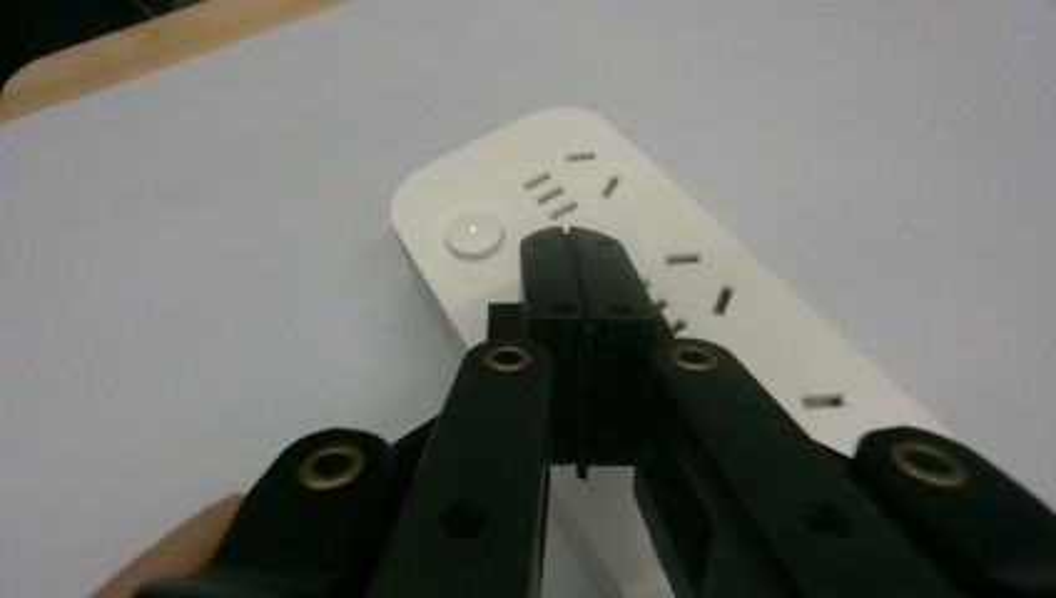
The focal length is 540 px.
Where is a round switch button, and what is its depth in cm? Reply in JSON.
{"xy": [476, 232], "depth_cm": 14.2}
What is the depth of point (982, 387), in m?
0.136
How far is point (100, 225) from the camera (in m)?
0.209
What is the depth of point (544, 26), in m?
0.245
